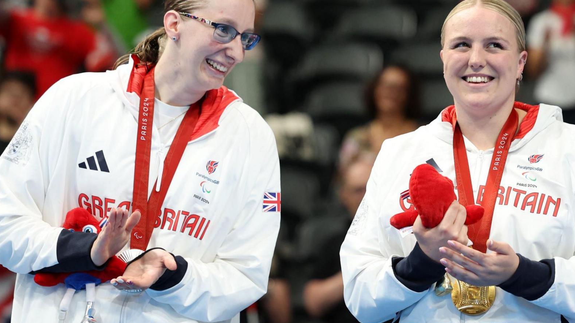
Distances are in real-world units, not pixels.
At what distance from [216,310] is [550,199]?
122 cm

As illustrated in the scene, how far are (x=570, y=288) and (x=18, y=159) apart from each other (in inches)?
78.4

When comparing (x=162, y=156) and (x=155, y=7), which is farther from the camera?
(x=155, y=7)

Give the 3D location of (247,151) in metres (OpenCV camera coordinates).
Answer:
(-0.15, -0.04, 6.35)

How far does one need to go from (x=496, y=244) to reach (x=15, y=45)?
32.1 ft

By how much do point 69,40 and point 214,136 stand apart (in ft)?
27.7

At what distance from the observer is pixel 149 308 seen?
5.89 meters

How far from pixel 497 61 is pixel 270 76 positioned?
1018 cm

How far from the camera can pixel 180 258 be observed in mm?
5804

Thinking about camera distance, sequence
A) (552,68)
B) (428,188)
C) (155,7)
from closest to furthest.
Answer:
(428,188), (552,68), (155,7)

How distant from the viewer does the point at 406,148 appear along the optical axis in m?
6.27

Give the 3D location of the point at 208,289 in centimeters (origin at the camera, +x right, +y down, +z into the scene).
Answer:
(-27, 44, 586)

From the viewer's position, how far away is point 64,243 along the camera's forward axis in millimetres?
5698

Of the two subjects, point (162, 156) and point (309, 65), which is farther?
point (309, 65)

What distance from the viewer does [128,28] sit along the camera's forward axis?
1598 centimetres

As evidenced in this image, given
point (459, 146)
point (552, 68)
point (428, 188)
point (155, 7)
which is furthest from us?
point (155, 7)

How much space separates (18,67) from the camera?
14.3 m

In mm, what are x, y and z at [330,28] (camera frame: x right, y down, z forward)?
(468, -1459, 18686)

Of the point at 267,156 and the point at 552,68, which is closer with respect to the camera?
the point at 267,156

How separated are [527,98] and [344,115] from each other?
213cm

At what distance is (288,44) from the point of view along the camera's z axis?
57.9 ft

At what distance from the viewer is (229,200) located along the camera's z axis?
619cm

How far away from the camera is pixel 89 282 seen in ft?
19.1
